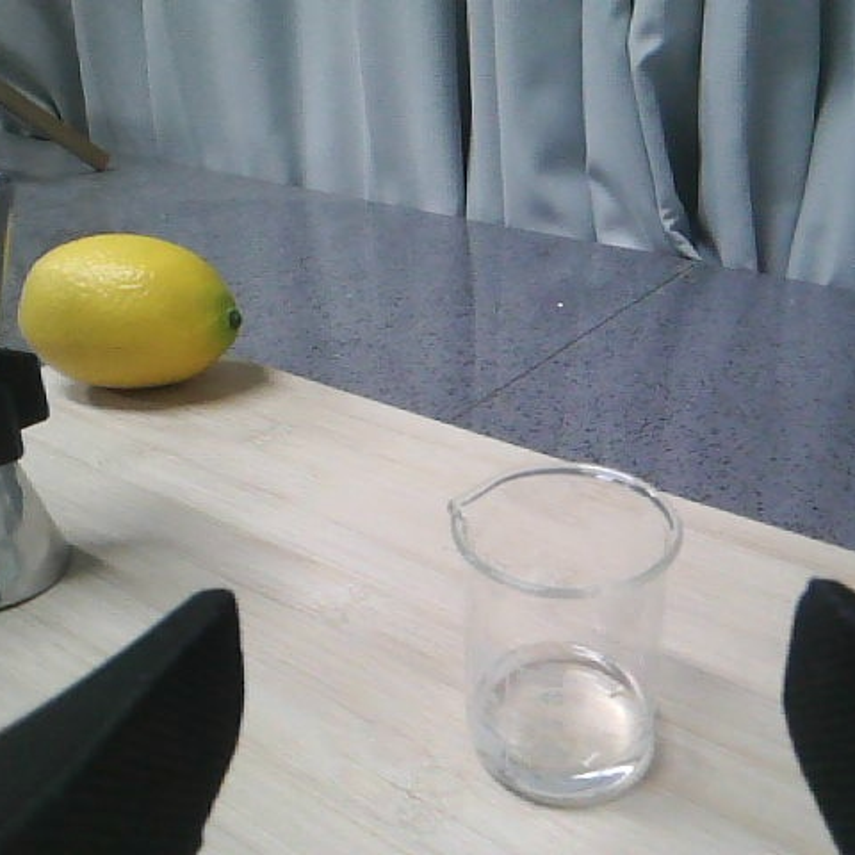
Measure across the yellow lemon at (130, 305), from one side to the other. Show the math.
Real size ≈ 6.2 cm
Opposite edges: (130, 234), (130, 389)
Apparent size = 389 − 234 = 155 px
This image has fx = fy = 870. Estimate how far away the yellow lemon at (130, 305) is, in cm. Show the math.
Distance = focal length × real size ÷ apparent size = 870 × 6.2 ÷ 155 = 34.8 cm
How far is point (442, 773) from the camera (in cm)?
19.7
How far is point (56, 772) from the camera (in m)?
0.073
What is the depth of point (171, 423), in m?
0.347
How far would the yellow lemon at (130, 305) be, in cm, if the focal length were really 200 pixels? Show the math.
Distance = focal length × real size ÷ apparent size = 200 × 6.2 ÷ 155 = 8.0 cm
